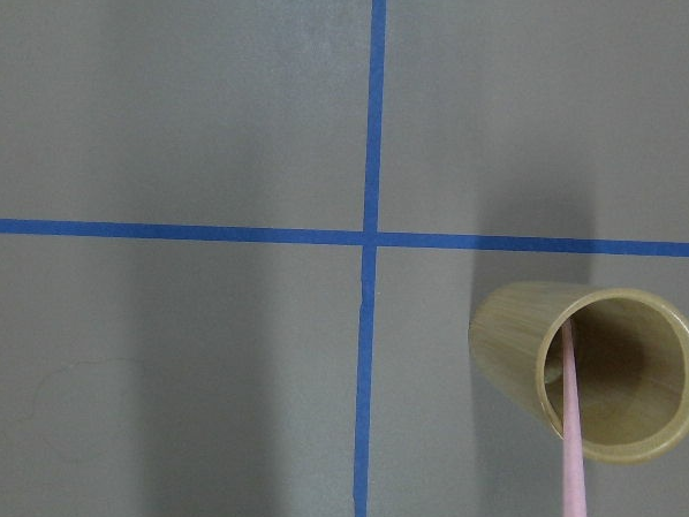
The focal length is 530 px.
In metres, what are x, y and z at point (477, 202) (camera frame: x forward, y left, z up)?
(0.374, -0.094, 0.040)

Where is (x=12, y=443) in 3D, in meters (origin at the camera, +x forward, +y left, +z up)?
(0.371, 0.231, -0.129)

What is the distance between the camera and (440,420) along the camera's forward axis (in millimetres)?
375

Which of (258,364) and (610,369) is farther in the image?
(258,364)

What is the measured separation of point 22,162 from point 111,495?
0.239m

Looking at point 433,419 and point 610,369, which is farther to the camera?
point 433,419

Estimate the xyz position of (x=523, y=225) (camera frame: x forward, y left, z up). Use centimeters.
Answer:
(37.4, -12.6, 2.4)

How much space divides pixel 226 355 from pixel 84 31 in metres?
0.245

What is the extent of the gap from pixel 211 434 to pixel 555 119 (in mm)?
328

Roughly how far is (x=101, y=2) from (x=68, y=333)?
230 mm

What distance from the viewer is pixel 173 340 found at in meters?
0.372

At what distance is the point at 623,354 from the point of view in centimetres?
30.7

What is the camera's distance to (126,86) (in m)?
0.369

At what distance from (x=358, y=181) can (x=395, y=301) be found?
88 mm

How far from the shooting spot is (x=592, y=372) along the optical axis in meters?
0.334

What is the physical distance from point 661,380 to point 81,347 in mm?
359

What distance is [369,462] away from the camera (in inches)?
14.75

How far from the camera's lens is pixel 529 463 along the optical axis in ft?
1.234

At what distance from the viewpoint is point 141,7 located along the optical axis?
1.209 feet

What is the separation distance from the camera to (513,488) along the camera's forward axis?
0.376 meters
